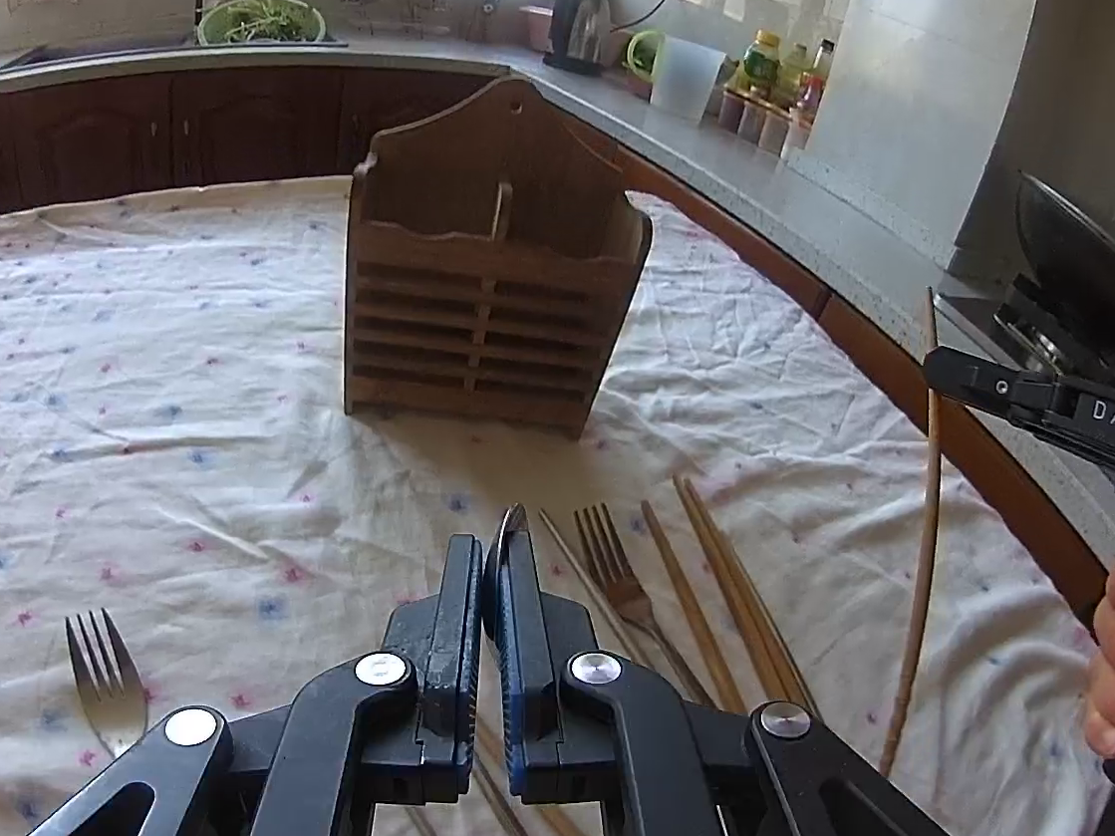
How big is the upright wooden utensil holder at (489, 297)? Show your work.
Real span ~ 14.5 cm
Edges: (346, 235), (641, 270)
Apparent span = sqrt((641 - 346)**2 + (270 - 235)**2) = 297 px
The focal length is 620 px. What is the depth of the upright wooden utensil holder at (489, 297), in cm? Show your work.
Distance = focal length * real span / apparent span = 620 * 14.5 / 297 = 30.3 cm
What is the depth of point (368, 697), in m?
0.07
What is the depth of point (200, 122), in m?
1.06
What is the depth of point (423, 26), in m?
1.44
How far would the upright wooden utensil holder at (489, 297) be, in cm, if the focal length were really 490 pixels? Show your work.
Distance = focal length * real span / apparent span = 490 * 14.5 / 297 = 23.9 cm
